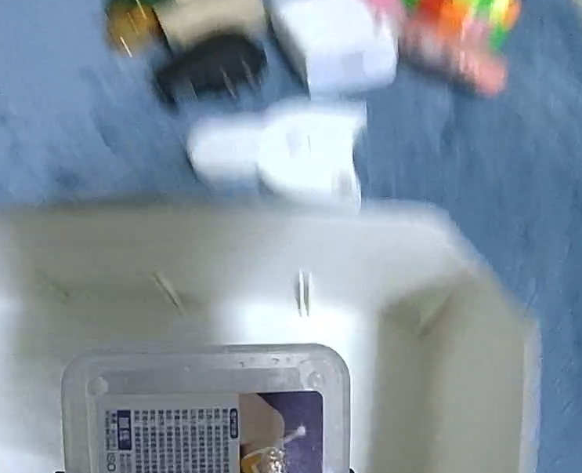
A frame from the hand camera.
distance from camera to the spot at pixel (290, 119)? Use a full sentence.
Relative to the camera, the spot at pixel (290, 119) sits at a depth of 9.2 in.

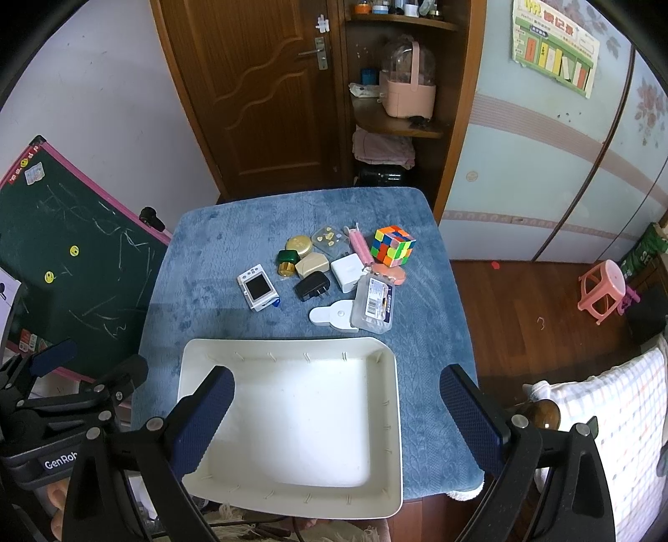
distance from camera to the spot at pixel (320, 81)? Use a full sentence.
Relative to the camera, the spot at pixel (320, 81) sits at a depth of 38.0 in.

